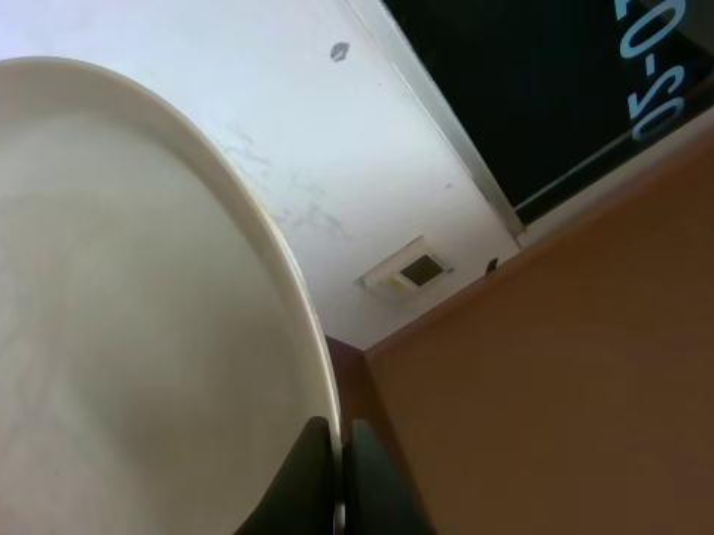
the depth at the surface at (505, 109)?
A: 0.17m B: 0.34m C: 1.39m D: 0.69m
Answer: D
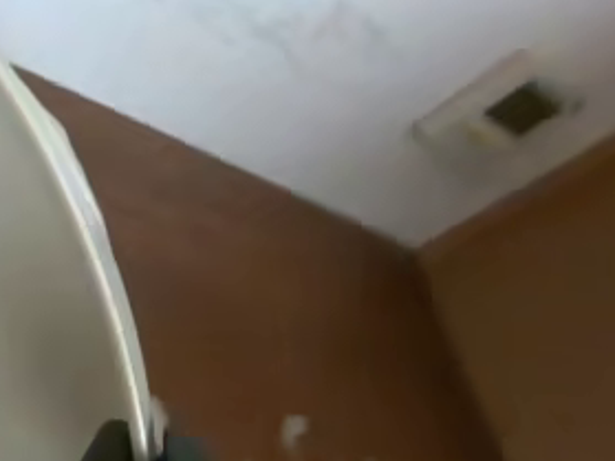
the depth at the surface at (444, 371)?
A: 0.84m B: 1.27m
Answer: A
